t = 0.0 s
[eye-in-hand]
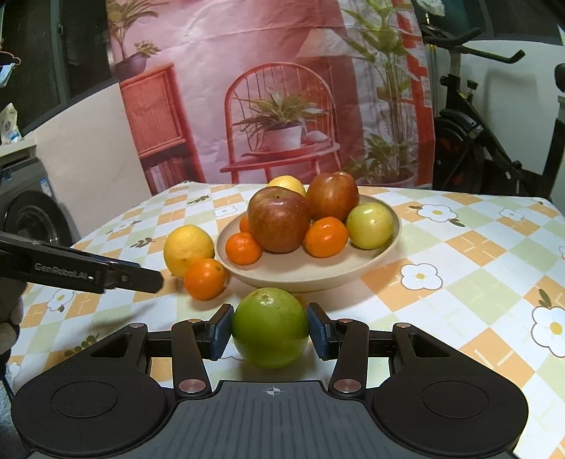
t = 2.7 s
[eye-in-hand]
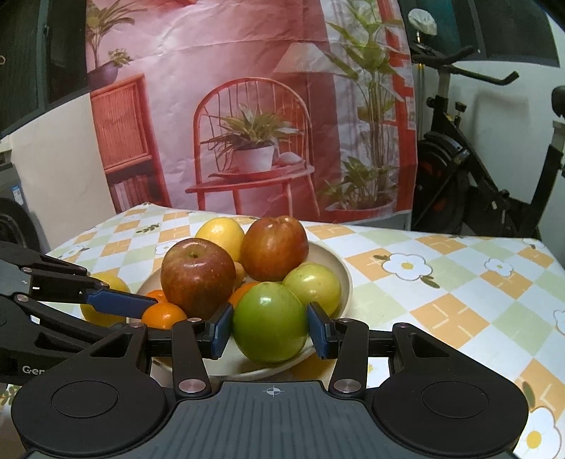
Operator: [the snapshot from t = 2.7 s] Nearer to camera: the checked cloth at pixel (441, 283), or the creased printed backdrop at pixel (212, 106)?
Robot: the checked cloth
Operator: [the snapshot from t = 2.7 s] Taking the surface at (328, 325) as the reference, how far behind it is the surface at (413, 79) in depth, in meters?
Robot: 0.734 m behind.
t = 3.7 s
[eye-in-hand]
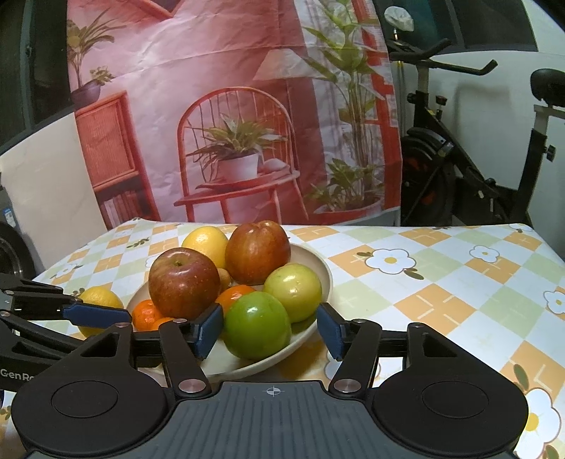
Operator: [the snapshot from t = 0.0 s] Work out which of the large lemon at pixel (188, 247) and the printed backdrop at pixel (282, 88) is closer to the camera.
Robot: Should be the large lemon.
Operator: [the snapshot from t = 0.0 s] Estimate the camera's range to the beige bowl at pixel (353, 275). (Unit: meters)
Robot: About 0.197 m.
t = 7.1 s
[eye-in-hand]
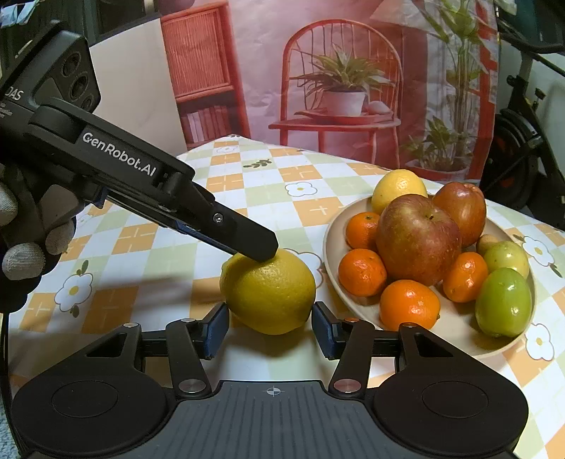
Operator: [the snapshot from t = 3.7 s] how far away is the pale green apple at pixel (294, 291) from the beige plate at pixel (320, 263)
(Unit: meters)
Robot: Roughly 0.063 m in a straight line.
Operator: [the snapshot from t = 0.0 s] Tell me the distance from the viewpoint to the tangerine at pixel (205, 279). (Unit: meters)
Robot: It's 0.223 m away.
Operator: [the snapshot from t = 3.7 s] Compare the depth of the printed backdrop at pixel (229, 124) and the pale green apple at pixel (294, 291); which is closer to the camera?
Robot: The closer one is the pale green apple.
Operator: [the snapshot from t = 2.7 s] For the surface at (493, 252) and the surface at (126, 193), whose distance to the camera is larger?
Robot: My answer is the surface at (126, 193).
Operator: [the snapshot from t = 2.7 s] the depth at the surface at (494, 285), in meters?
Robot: The depth is 0.199 m.
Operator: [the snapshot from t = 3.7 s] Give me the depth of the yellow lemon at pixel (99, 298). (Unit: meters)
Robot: Looks like 0.202 m.
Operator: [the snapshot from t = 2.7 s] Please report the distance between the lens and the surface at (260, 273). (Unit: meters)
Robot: The surface at (260, 273) sits about 0.243 m away.
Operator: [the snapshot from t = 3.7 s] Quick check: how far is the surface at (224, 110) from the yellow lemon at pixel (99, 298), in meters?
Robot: Roughly 0.775 m.
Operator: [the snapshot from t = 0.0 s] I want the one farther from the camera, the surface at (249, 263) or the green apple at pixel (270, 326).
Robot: It would be the surface at (249, 263).
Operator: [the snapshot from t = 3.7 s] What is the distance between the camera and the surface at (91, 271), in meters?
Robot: The surface at (91, 271) sits about 0.388 m away.
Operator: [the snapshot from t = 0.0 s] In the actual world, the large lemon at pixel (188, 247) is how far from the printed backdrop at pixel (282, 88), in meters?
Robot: approx 0.806 m
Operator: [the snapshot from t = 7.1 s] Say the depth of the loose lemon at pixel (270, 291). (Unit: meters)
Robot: 0.127 m from the camera.
